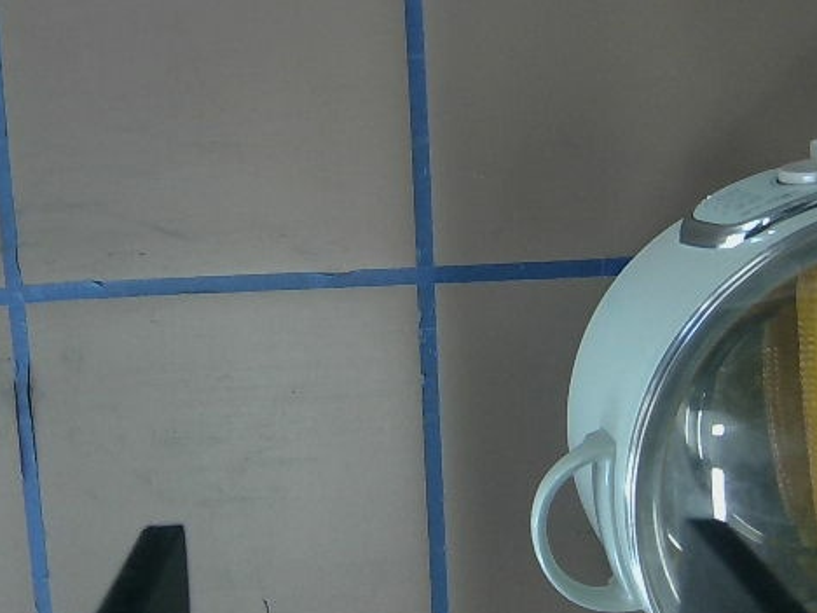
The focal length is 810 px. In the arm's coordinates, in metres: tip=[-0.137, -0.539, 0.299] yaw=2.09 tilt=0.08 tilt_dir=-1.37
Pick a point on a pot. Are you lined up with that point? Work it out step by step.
Pot: pixel (622, 371)
Going straight down, the gripper lands at: (428, 309)
Error right in the image ≈ 0.084 m
Error up in the image ≈ -0.010 m
Image right, in the arm's axes = (cos(yaw), sin(yaw)) = (cos(2.09), sin(2.09)) = (-0.496, 0.868)
Image up, in the arm's axes = (-sin(yaw), cos(yaw)) = (-0.868, -0.496)
Move = error right × image right + error up × image up = 0.084 × (-0.496, 0.868) + (-0.010) × (-0.868, -0.496) = (-0.033, 0.078) m
New position = tip + move = (-0.137, -0.539) + (-0.033, 0.078) = (-0.170, -0.461) m
Length of the move = √((-0.033)² + 0.078²) = 0.085 m
Lined up (within 0.02 m)? 0.085 ≥ 0.02, so no
